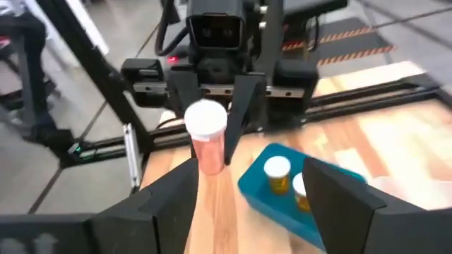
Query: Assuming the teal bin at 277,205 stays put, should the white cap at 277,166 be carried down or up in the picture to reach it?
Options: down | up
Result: down
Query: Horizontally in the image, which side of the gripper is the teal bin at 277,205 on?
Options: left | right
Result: right
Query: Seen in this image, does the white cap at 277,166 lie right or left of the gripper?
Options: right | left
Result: right
